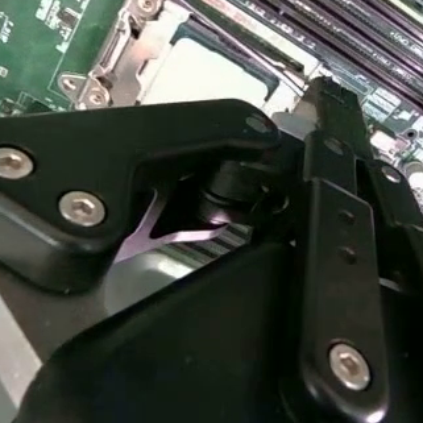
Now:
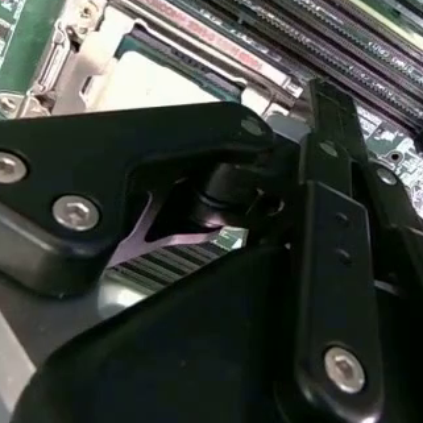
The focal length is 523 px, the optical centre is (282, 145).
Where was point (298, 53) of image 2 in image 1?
[330, 41]
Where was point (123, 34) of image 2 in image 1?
[178, 24]
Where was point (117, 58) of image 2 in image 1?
[172, 44]
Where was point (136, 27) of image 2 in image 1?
[190, 17]
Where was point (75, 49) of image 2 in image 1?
[135, 36]
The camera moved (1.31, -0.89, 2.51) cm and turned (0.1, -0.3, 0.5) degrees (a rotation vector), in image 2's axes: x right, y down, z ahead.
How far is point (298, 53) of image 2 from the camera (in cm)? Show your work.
Match in image 1: (330, 41)
Lens distortion: small
Corrected for the turn = (330, 41) rotated by (-0.1, 0.3, -0.5) degrees = (332, 41)
Parallax in x = 332 - 298 = 34 px
Pixels from centre = 332 - 282 = 50 px
Depth = (focal length × move right - pixels from centre × move ahead) / parallax = (523 × 1.31 - 50 × 2.51) / 34 = (685.13 - 125.5) / 34 = 559.63 / 34 = 16.5 cm
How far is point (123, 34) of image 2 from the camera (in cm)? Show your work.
Match in image 1: (178, 24)
Lens distortion: small
Corrected for the turn = (178, 24) rotated by (-0.1, 0.3, -0.5) degrees = (180, 26)
Parallax in x = 180 - 123 = 57 px
Pixels from centre = 180 - 282 = -102 px
Depth = (focal length × move right - pixels from centre × move ahead) / parallax = (523 × 1.31 - (-102) × 2.51) / 57 = (685.13 - (-256.02)) / 57 = 941.15 / 57 = 16.5 cm
